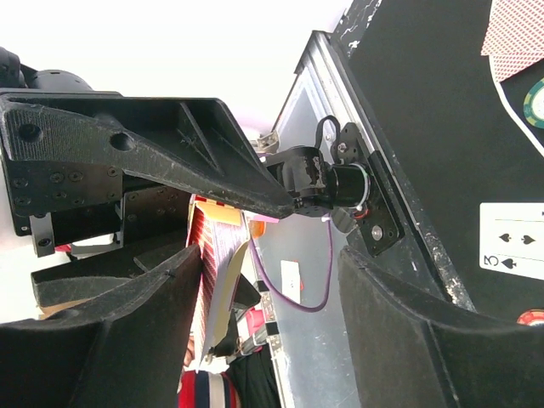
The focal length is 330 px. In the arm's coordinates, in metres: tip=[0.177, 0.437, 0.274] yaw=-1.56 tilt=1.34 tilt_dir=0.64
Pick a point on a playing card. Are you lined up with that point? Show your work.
Playing card: pixel (511, 225)
Spot straight below the gripper: right of the image
Error right in the image ~ -0.055 m
Error up in the image ~ 0.011 m
Image right, in the arm's axes = (cos(yaw), sin(yaw)) = (cos(-1.56), sin(-1.56)) = (0.011, -1.000)
Image up, in the arm's axes = (-sin(yaw), cos(yaw)) = (1.000, 0.011)
Move = error right * image right + error up * image up = -0.055 * (0.011, -1.000) + 0.011 * (1.000, 0.011) = (0.010, 0.055) m
Goal = tip + move = (0.177, 0.437) + (0.010, 0.055) = (0.187, 0.492) m
Length of the move = sqrt(0.010**2 + 0.055**2) = 0.056 m
Lined up (within 0.02 m)? 0.056 >= 0.02, so no
